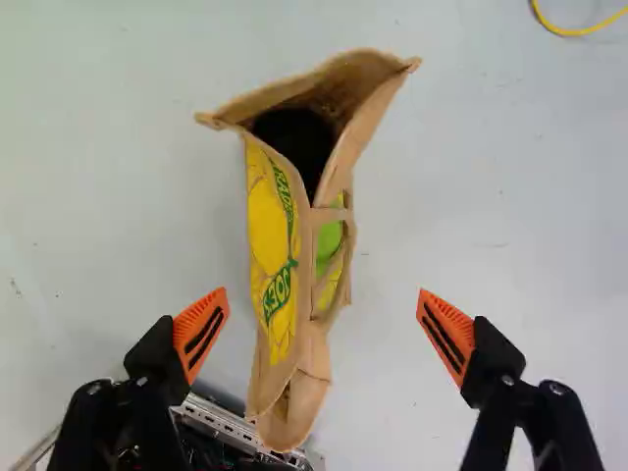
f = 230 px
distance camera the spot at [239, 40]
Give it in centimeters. 45.2 cm.
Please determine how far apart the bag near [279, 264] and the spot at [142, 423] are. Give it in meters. 0.292 m.
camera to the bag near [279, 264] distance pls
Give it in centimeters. 37.8 cm.
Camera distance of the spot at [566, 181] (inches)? 21.4 in.
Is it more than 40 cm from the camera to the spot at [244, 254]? Yes.
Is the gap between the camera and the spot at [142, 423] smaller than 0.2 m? Yes.
